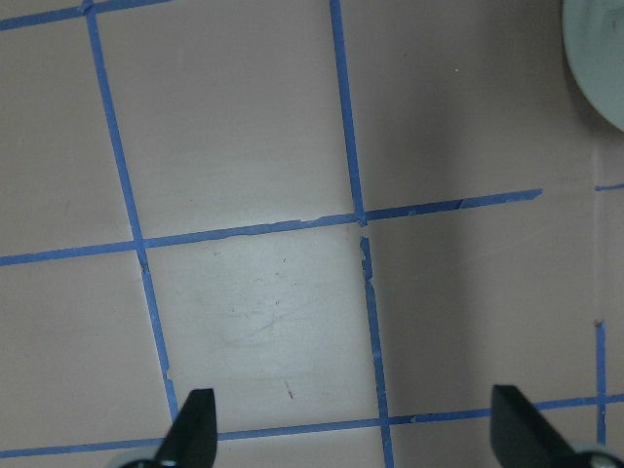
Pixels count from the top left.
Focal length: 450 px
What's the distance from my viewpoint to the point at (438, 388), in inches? 19.8 in
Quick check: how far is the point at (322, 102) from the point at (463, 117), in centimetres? 14.0 cm
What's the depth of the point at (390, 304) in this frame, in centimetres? 48.7 cm
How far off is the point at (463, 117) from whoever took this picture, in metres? 0.445 m
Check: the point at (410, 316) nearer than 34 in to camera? yep
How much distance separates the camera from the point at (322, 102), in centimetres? 44.8 cm
